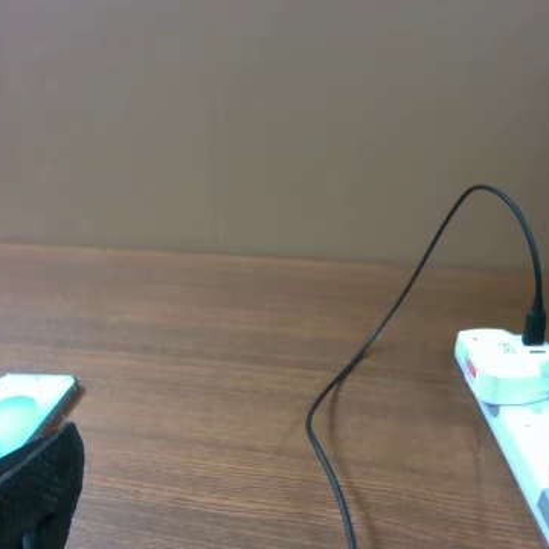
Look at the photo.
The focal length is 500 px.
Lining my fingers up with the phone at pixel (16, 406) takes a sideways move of 23.4 cm left.
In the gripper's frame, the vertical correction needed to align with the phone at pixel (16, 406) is 17.6 cm down.
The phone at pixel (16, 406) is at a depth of 37.3 cm.
